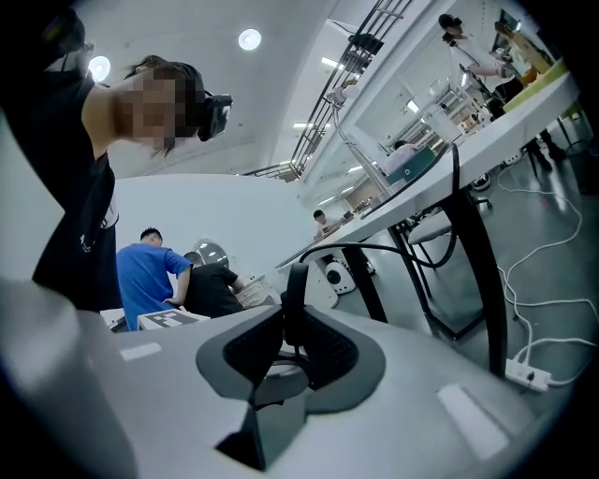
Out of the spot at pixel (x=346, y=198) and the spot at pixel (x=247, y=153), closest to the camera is the spot at pixel (x=247, y=153).
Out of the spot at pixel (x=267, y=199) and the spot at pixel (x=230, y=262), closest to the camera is the spot at pixel (x=230, y=262).
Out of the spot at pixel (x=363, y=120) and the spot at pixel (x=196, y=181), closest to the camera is the spot at pixel (x=196, y=181).
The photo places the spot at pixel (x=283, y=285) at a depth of 6.3 ft.
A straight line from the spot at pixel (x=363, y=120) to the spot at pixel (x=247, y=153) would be 16.9 ft long.
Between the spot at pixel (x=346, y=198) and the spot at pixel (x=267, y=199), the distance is 21.1 ft.
